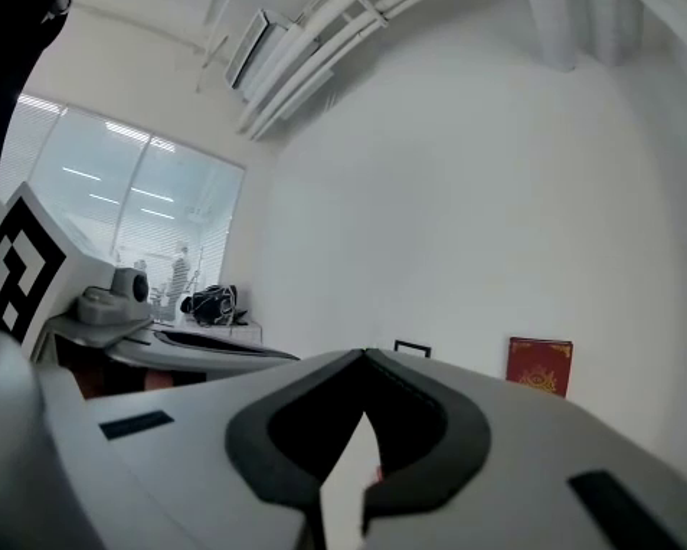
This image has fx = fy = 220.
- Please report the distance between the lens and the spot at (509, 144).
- about 0.53 m
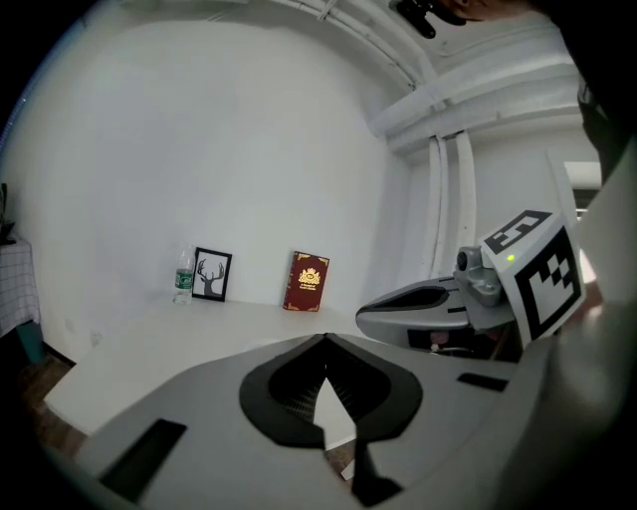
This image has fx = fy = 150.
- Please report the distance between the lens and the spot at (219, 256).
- about 0.55 m
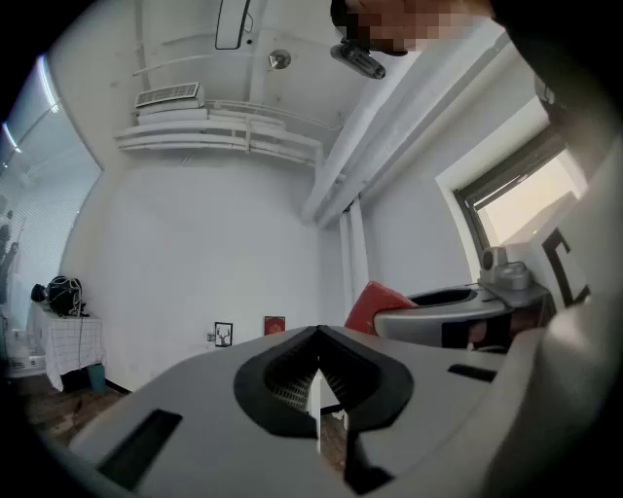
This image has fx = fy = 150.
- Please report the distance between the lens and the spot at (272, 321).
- about 1.11 m
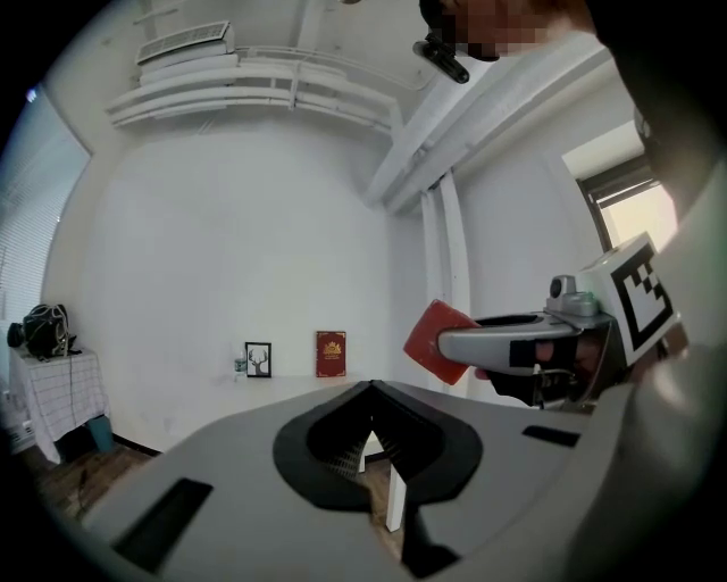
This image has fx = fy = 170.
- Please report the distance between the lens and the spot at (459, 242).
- about 0.78 m
